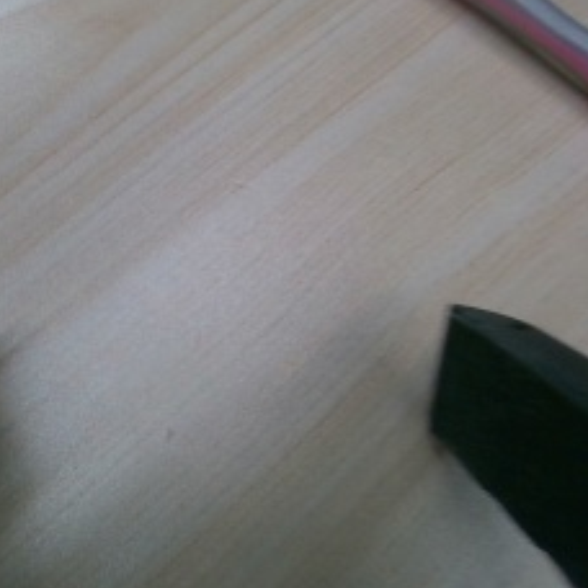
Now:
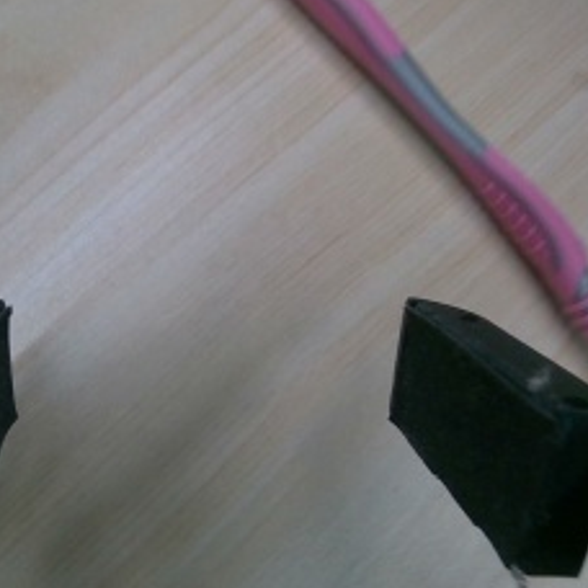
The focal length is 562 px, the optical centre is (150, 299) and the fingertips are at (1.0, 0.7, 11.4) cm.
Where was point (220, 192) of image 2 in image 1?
[315, 117]
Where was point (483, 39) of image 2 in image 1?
out of view
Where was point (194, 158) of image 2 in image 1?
[285, 86]
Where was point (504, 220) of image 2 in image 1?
out of view
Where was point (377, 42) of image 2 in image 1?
out of view
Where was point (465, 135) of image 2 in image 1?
out of view
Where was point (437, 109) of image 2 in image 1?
[555, 21]
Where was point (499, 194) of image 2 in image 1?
out of view
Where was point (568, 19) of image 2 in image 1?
out of view
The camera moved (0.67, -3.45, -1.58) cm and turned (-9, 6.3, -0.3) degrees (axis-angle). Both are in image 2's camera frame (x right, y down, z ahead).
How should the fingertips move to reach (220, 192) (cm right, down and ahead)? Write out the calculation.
In image 1: (315, 117)
Lens distortion: small
Corrected for the turn = (315, 117) rotated by (9, -6.3, 0.3) degrees = (259, 21)
Disparity in y = 21 - 192 = -171 px
Pixels from centre = 21 - 299 = -278 px
Depth = (focal length × move down - pixels from centre × move ahead) / disparity = (562 × (-3.45) - (-278) × (-1.58)) / (-171) = (-1938.9 - 439.24) / (-171) = -2378.14 / (-171) = 13.9 cm
Right of the camera = (x - centre x) × depth / focal length = (220 - 150) × 13.9 / 562 = 1.7 cm
Down from the camera = (y - centre y) × depth / focal length = (192 - 299) × 13.9 / 562 = -2.6 cm
From the fingertips = (right, down, depth) - fingertips = (1.7, -2.6, 13.9) - (1.0, 0.7, 11.4) = (0.7, -3.3, 2.5) cm
Would the fingertips close on that exact spot? no
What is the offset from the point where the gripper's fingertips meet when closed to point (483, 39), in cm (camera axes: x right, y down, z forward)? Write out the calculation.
In image 1: out of view, so can't triangulate
Depth by eye ≈ 15.6 cm
Right of the camera ≈ 9.4 cm
Down from the camera ≈ -7.3 cm
From the fingertips = (right, down, depth) - fingertips = (9.4, -7.3, 15.6) - (1.0, 0.7, 11.4) = (8.4, -8.0, 4.2) cm
Would the fingertips close on that exact spot? no
